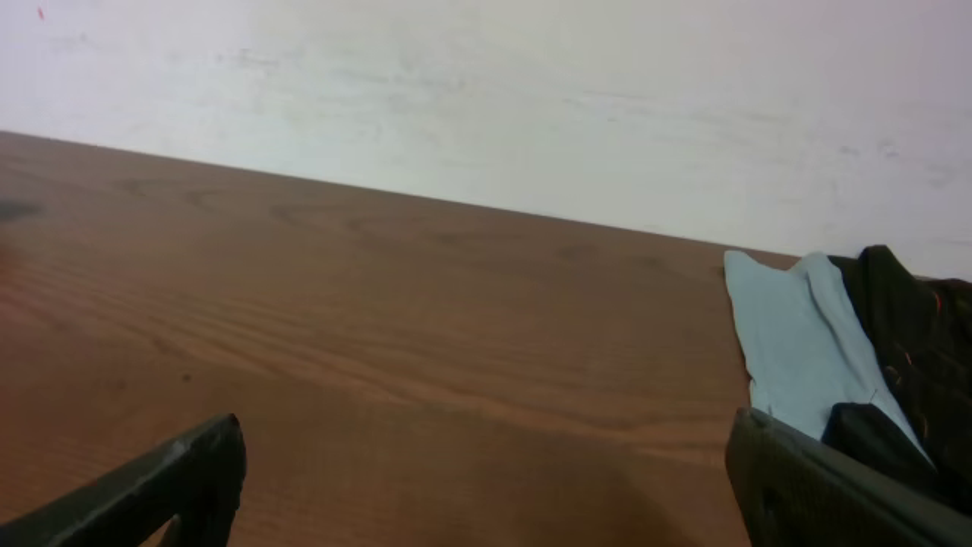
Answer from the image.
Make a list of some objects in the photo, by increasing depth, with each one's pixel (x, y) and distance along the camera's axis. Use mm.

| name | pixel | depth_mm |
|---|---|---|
| black cloth | [864, 433] | 321 |
| light blue cloth | [804, 344] | 425 |
| black cloth | [919, 331] | 438 |

